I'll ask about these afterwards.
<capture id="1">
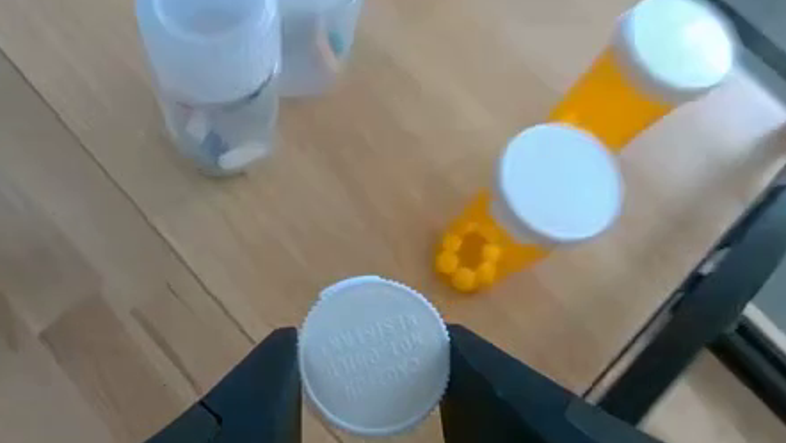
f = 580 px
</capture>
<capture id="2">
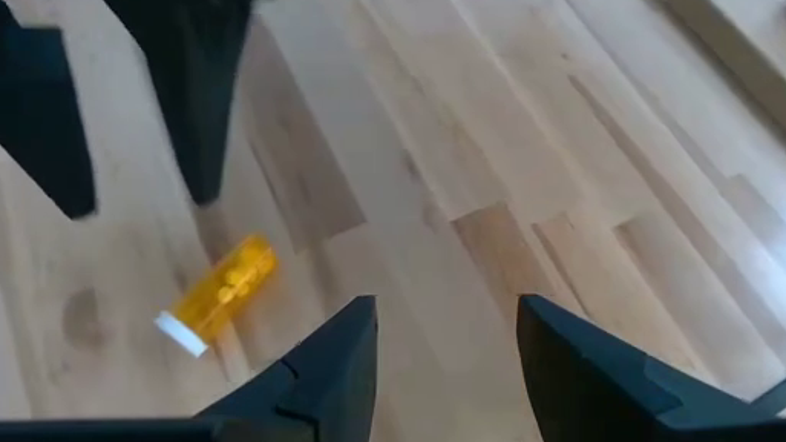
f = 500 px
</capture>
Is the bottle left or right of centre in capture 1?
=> right
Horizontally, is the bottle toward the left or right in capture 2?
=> left
